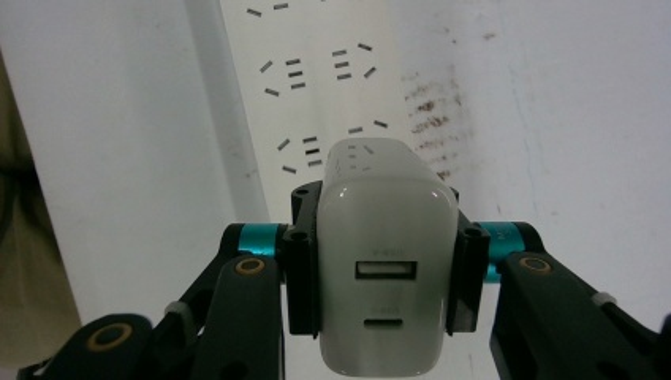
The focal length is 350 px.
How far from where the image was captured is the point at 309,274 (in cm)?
7.9

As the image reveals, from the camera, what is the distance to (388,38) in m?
0.185

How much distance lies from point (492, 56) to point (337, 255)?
0.658 ft

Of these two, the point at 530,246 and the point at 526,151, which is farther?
the point at 526,151

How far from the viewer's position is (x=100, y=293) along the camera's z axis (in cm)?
21.2

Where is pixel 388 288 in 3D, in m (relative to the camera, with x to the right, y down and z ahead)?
(0.012, 0.023, 0.079)

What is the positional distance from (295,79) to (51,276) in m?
0.313

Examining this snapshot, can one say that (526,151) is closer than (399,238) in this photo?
No

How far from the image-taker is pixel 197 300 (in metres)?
0.071

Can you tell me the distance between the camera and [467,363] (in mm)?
232

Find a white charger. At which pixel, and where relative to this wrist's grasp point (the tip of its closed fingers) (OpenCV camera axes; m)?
[385, 277], offset (0.003, 0.014, -0.034)

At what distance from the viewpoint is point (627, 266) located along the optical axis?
0.236 m

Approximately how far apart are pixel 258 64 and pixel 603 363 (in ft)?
0.586

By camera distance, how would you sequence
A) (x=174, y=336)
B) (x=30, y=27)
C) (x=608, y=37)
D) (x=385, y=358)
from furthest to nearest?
(x=608, y=37) → (x=30, y=27) → (x=385, y=358) → (x=174, y=336)

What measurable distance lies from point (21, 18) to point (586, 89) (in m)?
0.348

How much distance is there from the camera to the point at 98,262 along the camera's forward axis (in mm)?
211

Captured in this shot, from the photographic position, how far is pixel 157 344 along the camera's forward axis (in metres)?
0.059

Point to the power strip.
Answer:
(309,87)

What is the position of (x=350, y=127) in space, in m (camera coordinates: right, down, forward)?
(0.008, -0.034, 0.187)
